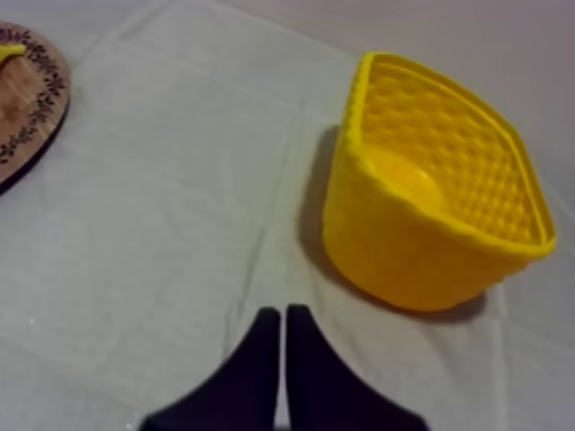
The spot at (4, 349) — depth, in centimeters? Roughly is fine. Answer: Seen from the camera, the spot at (4, 349) lies at a depth of 22 cm.
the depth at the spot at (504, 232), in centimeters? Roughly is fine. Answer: Along the camera's viewing axis, the spot at (504, 232) is 36 cm out.
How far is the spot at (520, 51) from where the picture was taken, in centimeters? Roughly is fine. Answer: The depth of the spot at (520, 51) is 55 cm.
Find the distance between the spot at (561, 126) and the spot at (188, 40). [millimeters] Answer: The actual distance between the spot at (561, 126) and the spot at (188, 40) is close to 577 mm.
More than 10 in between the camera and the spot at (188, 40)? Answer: Yep.
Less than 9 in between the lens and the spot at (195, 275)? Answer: Nope.
